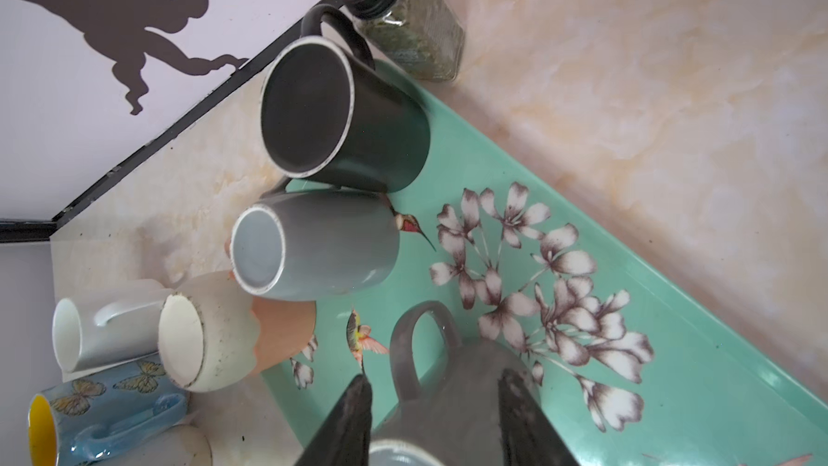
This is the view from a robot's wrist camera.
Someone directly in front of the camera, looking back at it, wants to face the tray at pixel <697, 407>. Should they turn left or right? left
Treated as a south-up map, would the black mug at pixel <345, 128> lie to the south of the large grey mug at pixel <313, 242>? yes
